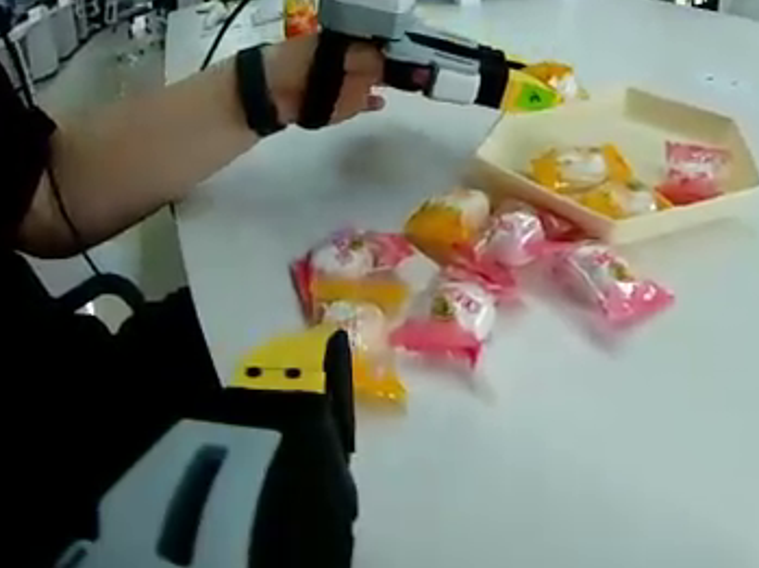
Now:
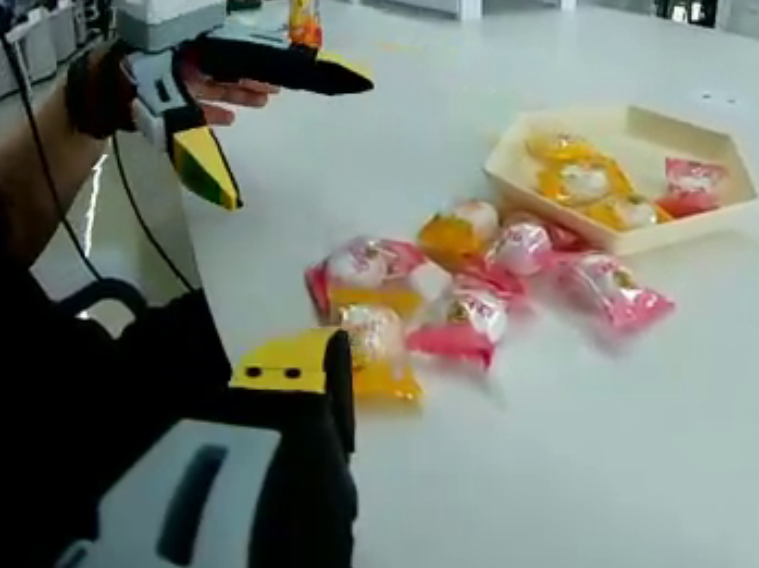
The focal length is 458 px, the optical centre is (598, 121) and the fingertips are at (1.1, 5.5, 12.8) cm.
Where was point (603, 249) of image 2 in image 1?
[598, 239]
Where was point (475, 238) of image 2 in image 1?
[464, 227]
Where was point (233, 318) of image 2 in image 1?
[218, 315]
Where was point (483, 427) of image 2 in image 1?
[476, 423]
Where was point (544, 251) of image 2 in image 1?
[537, 241]
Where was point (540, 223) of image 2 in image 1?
[534, 211]
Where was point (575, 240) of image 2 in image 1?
[569, 229]
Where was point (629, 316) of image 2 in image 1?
[625, 310]
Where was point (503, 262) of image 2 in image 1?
[494, 252]
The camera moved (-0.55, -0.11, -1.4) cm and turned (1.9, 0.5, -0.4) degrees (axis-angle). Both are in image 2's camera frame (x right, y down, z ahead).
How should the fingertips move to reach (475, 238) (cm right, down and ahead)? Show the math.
Match in image 1: (464, 227)
Lens distortion: small
Corrected for the turn = (464, 227) rotated by (-1.9, -0.5, 0.4) degrees = (458, 242)
Disparity in x = 458 − 475 = -17 px
Pixels from centre = 458 − 598 = -140 px
Depth = (focal length × move right − pixels from centre × move ahead) / disparity = (458 × (-0.55) − (-140) × (-1.4)) / (-17) = (-251.9 − 196) / (-17) = -447.9 / (-17) = 26.3 cm
Right of the camera ≈ -7.5 cm
Down from the camera ≈ 7.1 cm
From the fingertips = (right, down, depth) − fingertips = (-7.5, 7.1, 26.3) − (1.1, 5.5, 12.8) = (-8.6, 1.6, 13.5) cm
Would closing now pinch that exact spot? no
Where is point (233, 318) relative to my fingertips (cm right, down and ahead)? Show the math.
Match in image 1: (218, 315)
Lens distortion: too large to triangulate
Depth by eye ≈ 18.0 cm
Right of the camera ≈ -20.8 cm
Down from the camera ≈ 11.2 cm
From the fingertips = (right, down, depth) − fingertips = (-20.8, 11.2, 18.0) − (1.1, 5.5, 12.8) = (-21.9, 5.7, 5.2) cm
Would closing now pinch that exact spot? no
